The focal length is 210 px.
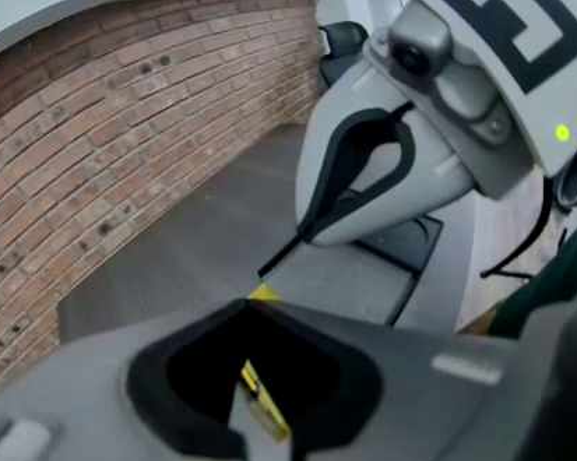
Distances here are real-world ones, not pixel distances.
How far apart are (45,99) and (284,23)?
1045mm

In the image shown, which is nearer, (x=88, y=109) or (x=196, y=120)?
(x=88, y=109)

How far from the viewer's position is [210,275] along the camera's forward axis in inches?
17.65

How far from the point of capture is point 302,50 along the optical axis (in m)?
0.90

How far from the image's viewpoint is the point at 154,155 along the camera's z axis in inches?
21.65

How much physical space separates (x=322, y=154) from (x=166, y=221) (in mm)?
635

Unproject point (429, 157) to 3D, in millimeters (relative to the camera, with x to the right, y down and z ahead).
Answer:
(67, -31, 91)

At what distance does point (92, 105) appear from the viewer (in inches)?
13.63

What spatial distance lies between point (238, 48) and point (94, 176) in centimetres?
71.3

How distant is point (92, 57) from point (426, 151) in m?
0.72

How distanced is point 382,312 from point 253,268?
0.843 ft

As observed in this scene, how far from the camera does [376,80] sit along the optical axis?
91 millimetres

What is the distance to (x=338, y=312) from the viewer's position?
29.6 cm

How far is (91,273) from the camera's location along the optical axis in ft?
1.64

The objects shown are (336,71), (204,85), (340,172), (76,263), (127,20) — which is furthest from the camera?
(336,71)

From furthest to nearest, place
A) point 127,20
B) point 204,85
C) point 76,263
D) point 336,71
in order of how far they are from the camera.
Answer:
point 336,71
point 204,85
point 76,263
point 127,20

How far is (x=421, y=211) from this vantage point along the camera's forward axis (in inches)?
4.21

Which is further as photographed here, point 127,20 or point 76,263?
point 76,263

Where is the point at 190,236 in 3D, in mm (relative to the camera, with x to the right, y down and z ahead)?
(-266, 23, 543)

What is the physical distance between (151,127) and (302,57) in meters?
0.89

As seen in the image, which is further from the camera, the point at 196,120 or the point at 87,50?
the point at 196,120

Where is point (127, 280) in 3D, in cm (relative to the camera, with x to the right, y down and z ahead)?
(-42.3, 15.2, 46.8)

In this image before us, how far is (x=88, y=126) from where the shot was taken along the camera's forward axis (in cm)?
36.1
